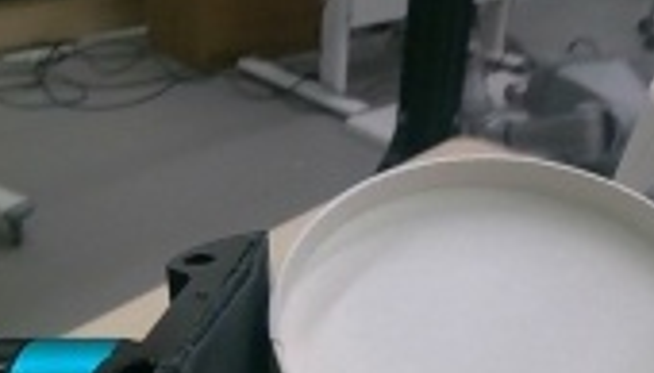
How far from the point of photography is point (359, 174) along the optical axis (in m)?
1.967

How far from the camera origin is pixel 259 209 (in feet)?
5.845

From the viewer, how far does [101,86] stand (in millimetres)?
2336

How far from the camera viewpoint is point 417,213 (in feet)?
0.353

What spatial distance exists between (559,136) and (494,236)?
1861mm

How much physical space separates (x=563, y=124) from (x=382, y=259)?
6.129 feet

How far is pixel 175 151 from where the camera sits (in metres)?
2.012

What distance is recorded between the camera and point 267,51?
8.373ft

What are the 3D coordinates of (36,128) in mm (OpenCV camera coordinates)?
(-676, -128, 2074)

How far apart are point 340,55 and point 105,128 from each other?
2.058 feet

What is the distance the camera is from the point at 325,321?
0.094 metres

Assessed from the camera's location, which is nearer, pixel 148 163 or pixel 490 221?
pixel 490 221

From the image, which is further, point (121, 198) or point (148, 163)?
point (148, 163)

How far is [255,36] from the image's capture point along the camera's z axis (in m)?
2.506

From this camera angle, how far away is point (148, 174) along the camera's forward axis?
1894mm

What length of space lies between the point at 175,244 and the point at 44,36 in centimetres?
113.2

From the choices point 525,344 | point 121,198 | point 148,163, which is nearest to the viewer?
point 525,344

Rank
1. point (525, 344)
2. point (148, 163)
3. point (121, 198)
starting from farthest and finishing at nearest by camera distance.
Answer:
point (148, 163) > point (121, 198) > point (525, 344)

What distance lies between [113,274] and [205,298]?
1.495 meters

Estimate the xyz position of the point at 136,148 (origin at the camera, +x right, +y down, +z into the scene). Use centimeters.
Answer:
(-43.3, -8.2, 201.2)

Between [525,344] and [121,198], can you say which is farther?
[121,198]

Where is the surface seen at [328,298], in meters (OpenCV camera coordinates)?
(0.000, 0.013, 0.096)

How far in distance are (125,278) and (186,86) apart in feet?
3.180
